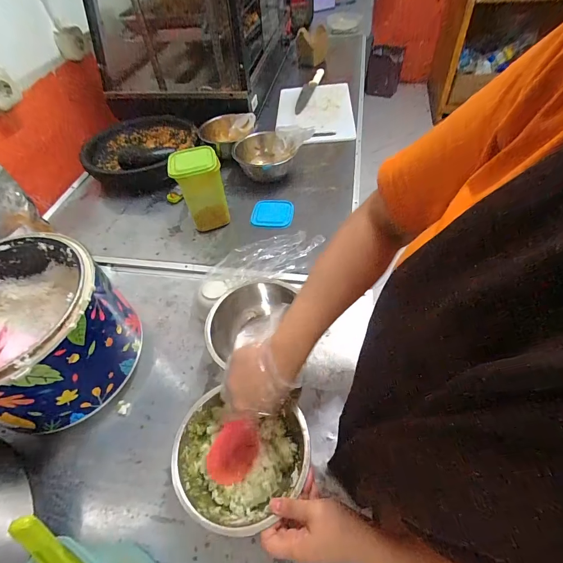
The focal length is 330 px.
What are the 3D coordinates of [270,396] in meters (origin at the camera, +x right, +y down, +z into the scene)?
(-0.013, 0.137, 0.387)

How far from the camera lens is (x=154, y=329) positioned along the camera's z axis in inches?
24.47

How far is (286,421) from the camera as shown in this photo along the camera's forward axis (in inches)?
18.31

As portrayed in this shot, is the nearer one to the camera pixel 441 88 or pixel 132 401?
pixel 132 401

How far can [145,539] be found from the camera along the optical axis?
425 millimetres

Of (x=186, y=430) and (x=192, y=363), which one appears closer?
(x=186, y=430)

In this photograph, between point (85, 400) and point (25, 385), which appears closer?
point (25, 385)

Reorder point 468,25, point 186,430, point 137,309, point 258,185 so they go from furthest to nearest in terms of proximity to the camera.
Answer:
point 468,25 → point 258,185 → point 137,309 → point 186,430

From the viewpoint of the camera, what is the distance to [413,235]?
35.9cm

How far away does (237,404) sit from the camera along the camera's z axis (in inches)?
15.22

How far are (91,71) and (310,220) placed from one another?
3.132 feet

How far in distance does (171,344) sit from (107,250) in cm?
30.1

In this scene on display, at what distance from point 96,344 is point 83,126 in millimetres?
1151

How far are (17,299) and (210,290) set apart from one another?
12.09 inches

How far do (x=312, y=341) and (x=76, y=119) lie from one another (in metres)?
1.318

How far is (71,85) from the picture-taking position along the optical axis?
3.541ft

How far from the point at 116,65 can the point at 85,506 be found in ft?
4.208

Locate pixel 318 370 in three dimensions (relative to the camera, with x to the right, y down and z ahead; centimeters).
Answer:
(6.1, 14.9, 54.4)

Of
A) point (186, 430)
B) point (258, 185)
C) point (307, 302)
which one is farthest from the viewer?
point (258, 185)

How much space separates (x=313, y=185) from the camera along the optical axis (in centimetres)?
83.2

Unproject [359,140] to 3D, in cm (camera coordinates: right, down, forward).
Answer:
(23.0, -41.3, 95.8)

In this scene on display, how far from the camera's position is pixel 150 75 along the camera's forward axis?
1168 millimetres

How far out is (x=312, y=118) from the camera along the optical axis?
3.433 feet
